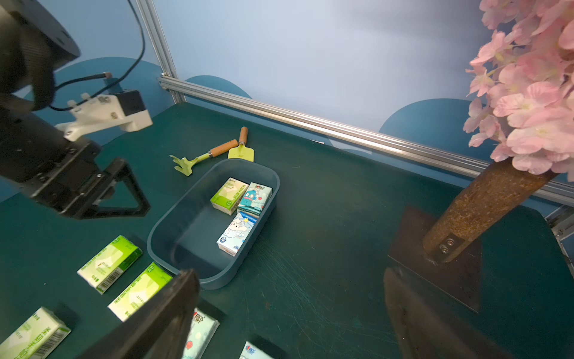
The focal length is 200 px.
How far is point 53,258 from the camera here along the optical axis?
0.379 m

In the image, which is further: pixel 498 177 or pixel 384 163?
pixel 384 163

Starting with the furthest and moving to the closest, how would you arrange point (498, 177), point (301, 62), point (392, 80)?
point (301, 62) > point (392, 80) > point (498, 177)

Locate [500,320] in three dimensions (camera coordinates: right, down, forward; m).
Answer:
(0.342, 0.226, 0.322)

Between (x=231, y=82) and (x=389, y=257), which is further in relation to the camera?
(x=231, y=82)

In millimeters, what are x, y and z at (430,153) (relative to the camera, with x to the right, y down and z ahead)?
(356, -36, 500)

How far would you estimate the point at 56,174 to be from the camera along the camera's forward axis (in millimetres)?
191

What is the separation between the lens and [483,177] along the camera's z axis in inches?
11.01

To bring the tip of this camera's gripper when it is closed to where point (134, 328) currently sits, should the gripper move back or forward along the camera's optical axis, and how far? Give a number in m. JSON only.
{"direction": "back", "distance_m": 0.035}

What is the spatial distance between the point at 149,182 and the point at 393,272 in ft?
1.925

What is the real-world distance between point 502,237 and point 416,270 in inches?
8.85

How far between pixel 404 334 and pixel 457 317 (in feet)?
0.088

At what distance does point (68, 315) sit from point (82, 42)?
0.611m

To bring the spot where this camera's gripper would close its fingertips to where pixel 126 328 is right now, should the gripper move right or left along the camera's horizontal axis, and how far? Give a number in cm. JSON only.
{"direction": "left", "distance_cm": 4.9}

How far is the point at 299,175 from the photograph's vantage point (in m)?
0.550

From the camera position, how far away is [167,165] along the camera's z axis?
56.6cm

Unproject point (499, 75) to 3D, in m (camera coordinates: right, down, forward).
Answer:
(0.228, -0.093, 0.215)

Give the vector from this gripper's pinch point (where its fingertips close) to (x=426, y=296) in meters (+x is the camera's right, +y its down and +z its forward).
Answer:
(0.050, -0.008, -0.022)

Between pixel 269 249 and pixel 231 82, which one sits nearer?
pixel 269 249

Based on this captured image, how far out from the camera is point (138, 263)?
0.376 metres

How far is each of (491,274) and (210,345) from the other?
50.1cm

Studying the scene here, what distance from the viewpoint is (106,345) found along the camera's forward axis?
56 millimetres

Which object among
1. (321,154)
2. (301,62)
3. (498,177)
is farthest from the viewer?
(321,154)

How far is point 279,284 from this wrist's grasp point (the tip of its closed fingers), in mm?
293

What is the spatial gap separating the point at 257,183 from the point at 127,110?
281 millimetres

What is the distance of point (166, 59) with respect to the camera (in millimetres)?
732

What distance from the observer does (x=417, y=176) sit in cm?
55.1
